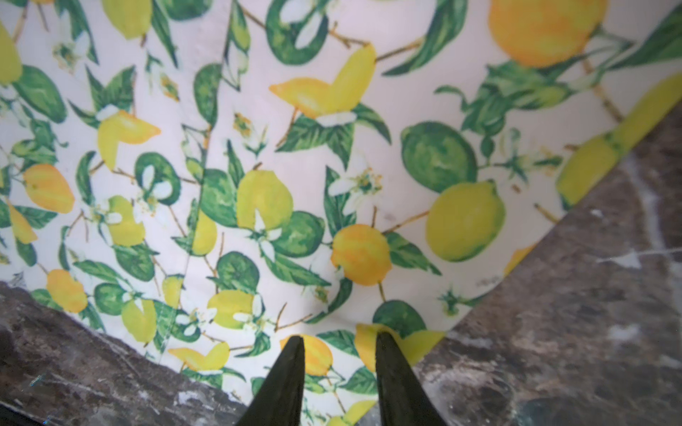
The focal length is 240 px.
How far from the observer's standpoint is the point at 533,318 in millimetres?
86

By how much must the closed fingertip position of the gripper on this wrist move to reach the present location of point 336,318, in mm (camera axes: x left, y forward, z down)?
(1, 8, -7)

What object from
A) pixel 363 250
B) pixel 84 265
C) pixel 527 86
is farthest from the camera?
pixel 84 265

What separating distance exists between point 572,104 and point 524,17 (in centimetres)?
2.5

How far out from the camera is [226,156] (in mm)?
88

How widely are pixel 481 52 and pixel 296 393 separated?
0.366 ft

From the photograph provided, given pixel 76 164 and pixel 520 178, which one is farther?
pixel 76 164

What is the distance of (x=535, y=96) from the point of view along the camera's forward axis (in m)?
0.07

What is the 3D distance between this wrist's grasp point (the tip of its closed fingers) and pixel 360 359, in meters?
0.02

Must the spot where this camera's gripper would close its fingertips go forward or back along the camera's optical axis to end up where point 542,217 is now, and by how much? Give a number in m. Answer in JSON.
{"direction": "back", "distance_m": 0.020}

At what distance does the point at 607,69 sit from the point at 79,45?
165 millimetres

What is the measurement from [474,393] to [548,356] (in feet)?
0.11

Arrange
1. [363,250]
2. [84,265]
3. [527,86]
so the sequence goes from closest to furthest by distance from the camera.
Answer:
[527,86]
[363,250]
[84,265]

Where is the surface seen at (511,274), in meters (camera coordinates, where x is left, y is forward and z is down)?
(-0.059, 0.082, 0.020)

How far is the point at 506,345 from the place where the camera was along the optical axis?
9.1 centimetres

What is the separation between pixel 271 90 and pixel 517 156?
7.8 centimetres

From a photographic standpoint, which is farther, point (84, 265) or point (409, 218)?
point (84, 265)

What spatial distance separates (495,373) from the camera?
9.7cm

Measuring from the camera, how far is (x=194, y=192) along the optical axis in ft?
0.31

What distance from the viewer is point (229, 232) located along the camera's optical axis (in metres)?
0.10

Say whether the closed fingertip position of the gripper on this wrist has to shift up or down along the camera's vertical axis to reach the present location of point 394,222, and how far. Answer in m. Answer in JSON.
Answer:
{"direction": "up", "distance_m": 0.047}

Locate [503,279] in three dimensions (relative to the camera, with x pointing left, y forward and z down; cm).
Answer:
(-5.6, 8.3, 2.2)

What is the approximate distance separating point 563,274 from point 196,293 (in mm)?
149

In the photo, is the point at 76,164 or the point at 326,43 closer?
the point at 326,43

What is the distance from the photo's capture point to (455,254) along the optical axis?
0.08 m

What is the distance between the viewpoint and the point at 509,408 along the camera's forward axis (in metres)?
0.10

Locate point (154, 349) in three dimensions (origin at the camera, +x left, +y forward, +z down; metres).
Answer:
(0.109, 0.139, 0.076)
